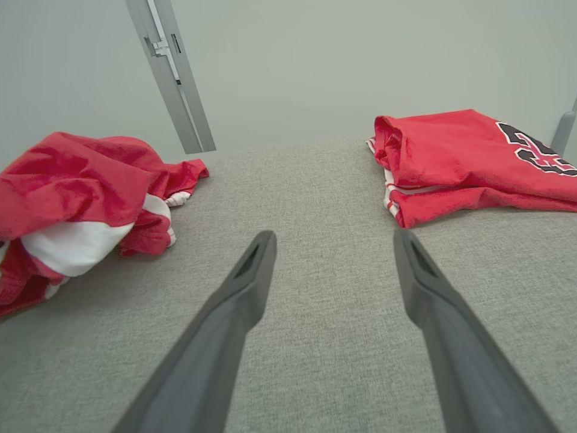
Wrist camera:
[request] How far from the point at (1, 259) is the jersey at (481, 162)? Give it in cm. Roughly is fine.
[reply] Looks like 34 cm.
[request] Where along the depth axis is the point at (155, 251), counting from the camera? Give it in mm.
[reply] The point at (155, 251) sits about 250 mm away.
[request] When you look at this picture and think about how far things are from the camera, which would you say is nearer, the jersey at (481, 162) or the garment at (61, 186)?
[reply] Closer: the garment
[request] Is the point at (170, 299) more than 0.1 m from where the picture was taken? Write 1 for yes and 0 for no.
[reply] 1
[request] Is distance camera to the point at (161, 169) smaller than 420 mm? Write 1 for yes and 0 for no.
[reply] 1
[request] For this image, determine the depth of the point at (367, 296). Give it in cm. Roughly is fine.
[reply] I'd say 20 cm.
